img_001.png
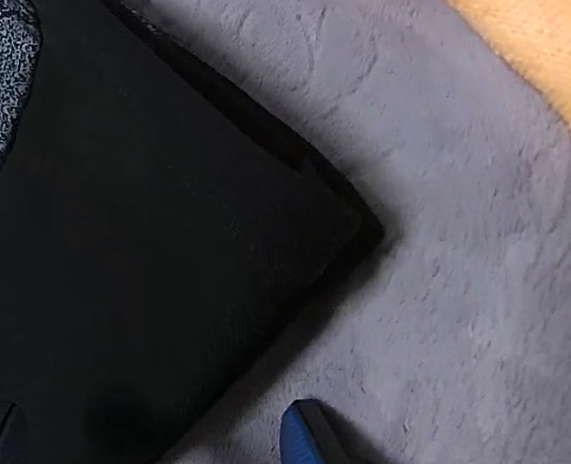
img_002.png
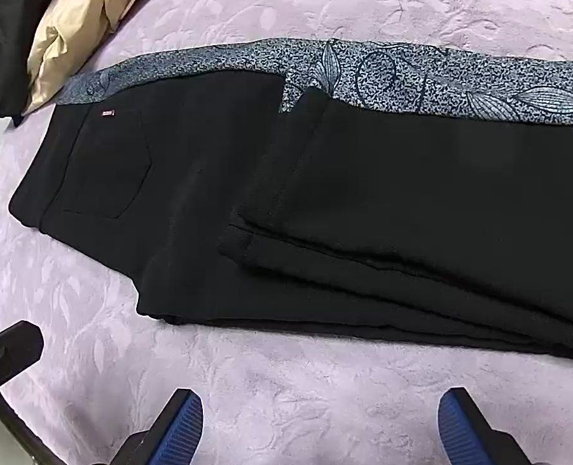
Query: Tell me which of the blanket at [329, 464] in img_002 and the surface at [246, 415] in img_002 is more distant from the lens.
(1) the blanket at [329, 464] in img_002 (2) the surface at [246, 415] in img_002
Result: (2) the surface at [246, 415] in img_002
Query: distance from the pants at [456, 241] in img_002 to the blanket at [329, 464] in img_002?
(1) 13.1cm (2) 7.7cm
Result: (1) 13.1cm
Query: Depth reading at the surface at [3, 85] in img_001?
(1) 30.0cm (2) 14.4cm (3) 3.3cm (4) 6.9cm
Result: (2) 14.4cm
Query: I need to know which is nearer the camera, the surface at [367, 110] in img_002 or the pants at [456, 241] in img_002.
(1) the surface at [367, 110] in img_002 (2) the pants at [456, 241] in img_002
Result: (2) the pants at [456, 241] in img_002
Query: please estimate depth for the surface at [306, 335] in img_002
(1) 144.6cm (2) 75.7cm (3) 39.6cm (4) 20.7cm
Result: (4) 20.7cm
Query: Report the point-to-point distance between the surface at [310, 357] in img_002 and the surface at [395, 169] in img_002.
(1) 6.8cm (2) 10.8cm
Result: (2) 10.8cm
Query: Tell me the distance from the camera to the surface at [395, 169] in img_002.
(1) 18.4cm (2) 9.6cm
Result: (1) 18.4cm
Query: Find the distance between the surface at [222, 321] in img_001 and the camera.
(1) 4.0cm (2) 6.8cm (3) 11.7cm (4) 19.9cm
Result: (3) 11.7cm
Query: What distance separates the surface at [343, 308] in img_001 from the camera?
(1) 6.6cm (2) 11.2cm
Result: (2) 11.2cm
